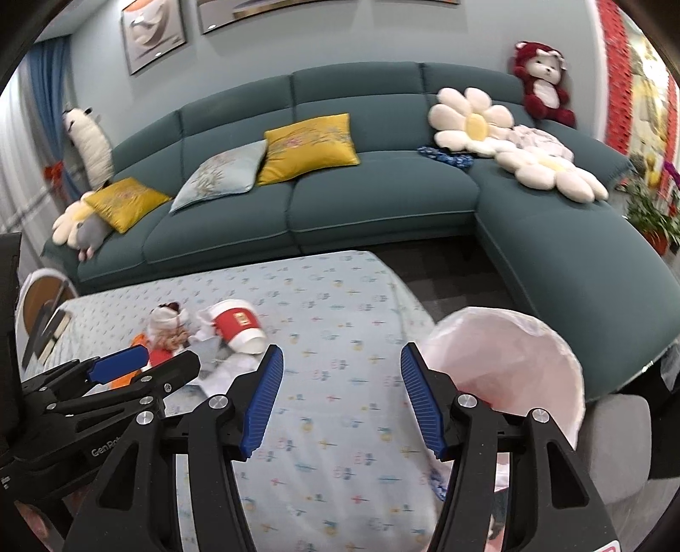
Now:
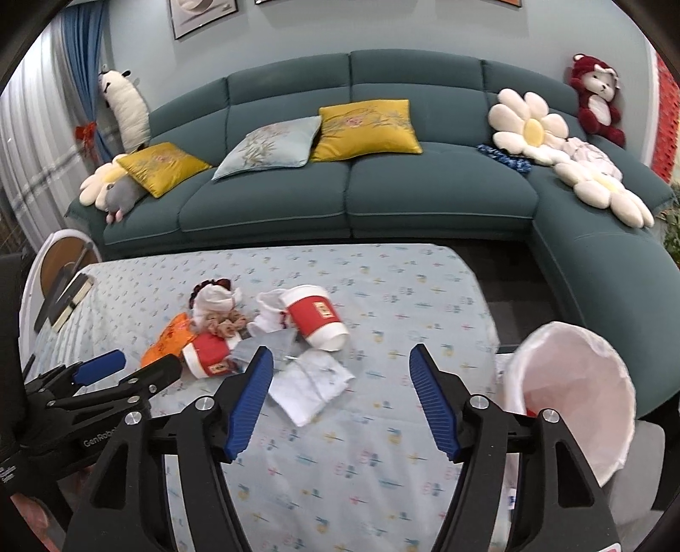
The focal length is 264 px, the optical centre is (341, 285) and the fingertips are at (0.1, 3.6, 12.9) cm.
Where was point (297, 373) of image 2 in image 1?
[225, 373]
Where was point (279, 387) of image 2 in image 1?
[212, 387]
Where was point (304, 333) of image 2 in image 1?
[226, 339]
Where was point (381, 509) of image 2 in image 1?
[299, 491]
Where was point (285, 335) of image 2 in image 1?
[212, 343]
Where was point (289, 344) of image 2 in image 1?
[215, 349]
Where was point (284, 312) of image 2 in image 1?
[214, 324]
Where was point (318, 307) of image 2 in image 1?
[237, 317]
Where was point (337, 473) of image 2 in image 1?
[261, 458]
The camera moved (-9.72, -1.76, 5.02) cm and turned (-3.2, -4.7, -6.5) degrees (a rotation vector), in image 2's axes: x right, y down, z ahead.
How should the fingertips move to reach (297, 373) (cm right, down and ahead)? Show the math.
Same point in image 1: (225, 373)
Lens distortion: too large to triangulate
Depth ≈ 31.4 cm
Right of the camera ≈ -5.5 cm
Down from the camera ≈ 10.9 cm
Offset = (right, down, depth) - fingertips = (-5.5, 10.9, 31.4) - (0.1, 3.6, 12.9) = (-5.6, 7.3, 18.5) cm
Between the fingers? no
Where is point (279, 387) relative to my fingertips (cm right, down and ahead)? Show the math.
Same point in image 1: (212, 387)
Lens distortion: too large to triangulate
Depth ≈ 30.5 cm
Right of the camera ≈ -7.8 cm
Down from the camera ≈ 12.7 cm
Offset = (right, down, depth) - fingertips = (-7.8, 12.7, 30.5) - (0.1, 3.6, 12.9) = (-7.9, 9.1, 17.6) cm
Between the fingers? no
